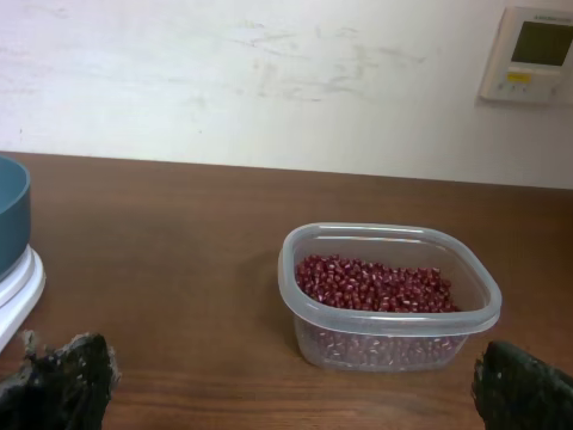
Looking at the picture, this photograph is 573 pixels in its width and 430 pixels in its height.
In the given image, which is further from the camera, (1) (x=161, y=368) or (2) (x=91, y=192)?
(2) (x=91, y=192)

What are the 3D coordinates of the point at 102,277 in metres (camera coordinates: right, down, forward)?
(-0.173, 0.059, 0.370)

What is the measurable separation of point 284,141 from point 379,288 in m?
0.353

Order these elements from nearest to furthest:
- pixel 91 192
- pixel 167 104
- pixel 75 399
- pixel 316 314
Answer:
pixel 75 399 → pixel 316 314 → pixel 91 192 → pixel 167 104

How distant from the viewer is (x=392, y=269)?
34.0 centimetres

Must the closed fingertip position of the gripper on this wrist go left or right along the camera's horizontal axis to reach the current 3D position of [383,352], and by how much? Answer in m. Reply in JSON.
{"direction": "right", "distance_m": 0.068}

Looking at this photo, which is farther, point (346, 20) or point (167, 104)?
point (167, 104)

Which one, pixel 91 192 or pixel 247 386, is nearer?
pixel 247 386

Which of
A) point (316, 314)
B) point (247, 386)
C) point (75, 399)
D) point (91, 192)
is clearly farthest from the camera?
point (91, 192)

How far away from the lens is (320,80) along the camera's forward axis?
56.6 cm

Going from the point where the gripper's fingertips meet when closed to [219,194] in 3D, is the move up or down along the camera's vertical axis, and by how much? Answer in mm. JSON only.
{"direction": "up", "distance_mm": 63}

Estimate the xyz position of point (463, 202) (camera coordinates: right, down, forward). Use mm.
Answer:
(272, -19, 582)

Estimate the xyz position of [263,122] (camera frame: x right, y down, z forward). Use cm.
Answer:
(-3.5, -14.1, 59.4)

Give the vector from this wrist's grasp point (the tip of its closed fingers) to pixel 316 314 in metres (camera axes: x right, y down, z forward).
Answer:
(0.017, 0.029, 0.154)

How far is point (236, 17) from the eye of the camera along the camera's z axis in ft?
1.713

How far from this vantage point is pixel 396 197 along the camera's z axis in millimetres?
578

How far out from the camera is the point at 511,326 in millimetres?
355

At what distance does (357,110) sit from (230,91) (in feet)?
0.631

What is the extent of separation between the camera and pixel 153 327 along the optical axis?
320 mm

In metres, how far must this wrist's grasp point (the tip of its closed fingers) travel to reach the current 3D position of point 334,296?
0.214

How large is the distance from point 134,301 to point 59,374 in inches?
11.23

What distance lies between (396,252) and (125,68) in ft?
1.485

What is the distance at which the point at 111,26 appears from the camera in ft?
1.716

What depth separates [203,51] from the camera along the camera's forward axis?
54.2 cm

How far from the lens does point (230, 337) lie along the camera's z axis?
1.044 feet

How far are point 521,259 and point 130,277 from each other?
44.1cm

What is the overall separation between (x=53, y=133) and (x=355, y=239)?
50.4 cm
